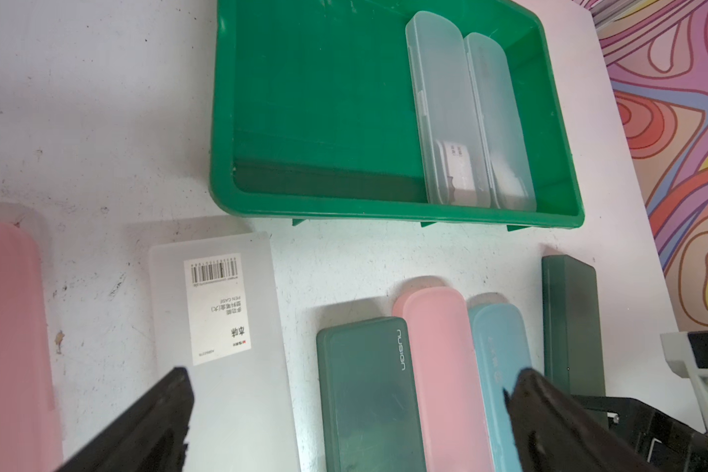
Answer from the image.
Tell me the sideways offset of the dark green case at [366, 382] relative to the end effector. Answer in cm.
Just about 1.2 cm right.

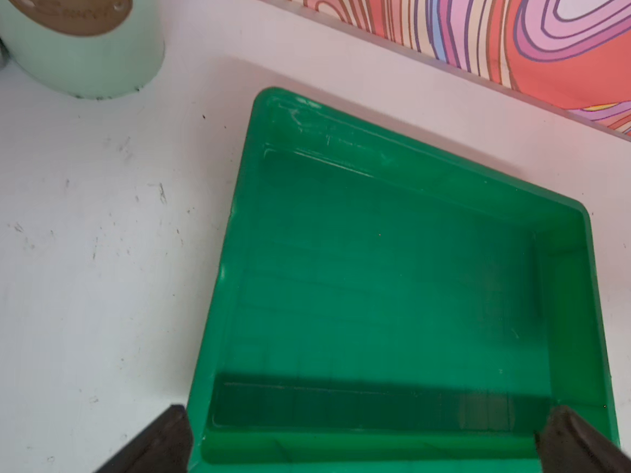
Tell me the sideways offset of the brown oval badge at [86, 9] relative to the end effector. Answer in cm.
Just about 16.1 cm left.

